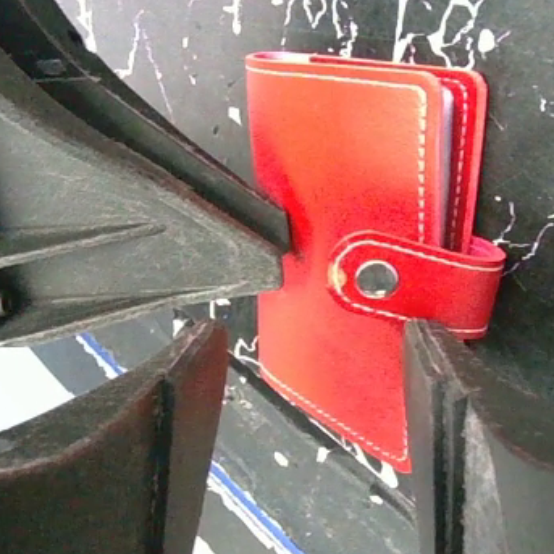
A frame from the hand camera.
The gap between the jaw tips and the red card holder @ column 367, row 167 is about 4 cm.
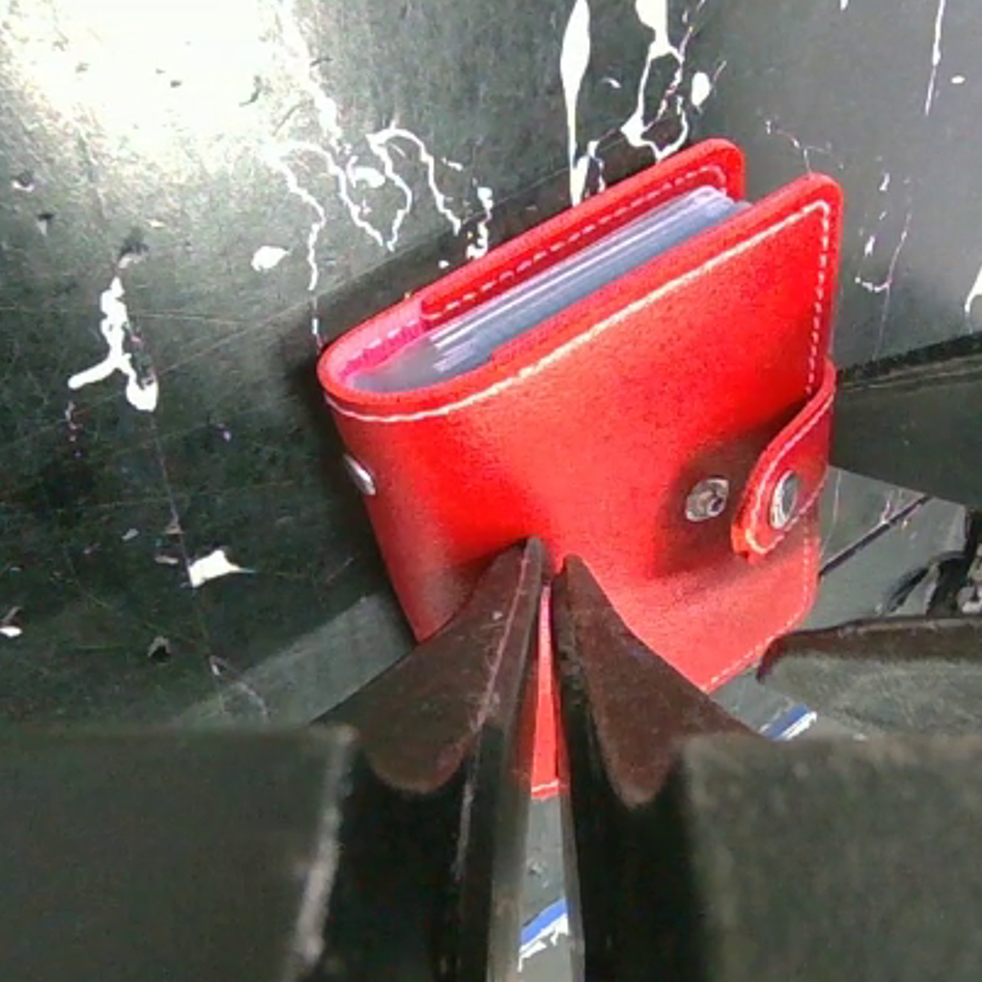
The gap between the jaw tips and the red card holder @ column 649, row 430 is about 3 cm.
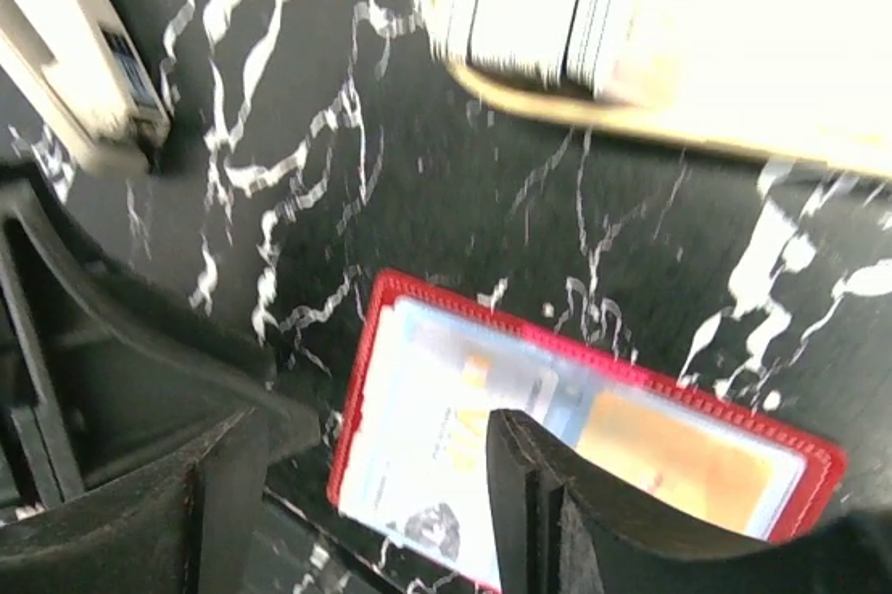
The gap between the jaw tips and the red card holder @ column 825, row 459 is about 13 cm.
